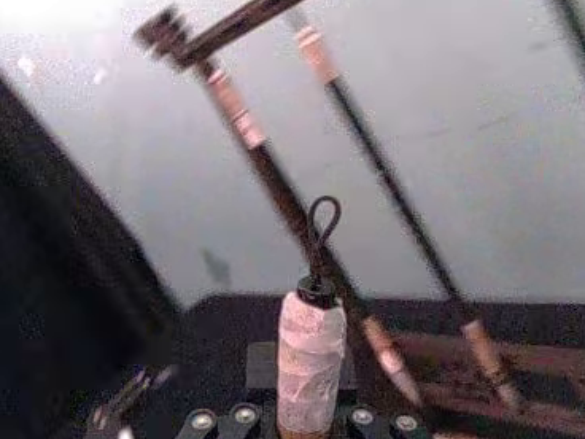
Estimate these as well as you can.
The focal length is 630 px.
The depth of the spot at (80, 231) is 40.4 inches.
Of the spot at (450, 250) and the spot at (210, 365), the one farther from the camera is the spot at (210, 365).
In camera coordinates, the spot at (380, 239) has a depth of 25.4 inches.
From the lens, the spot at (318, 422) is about 5.3 inches away.
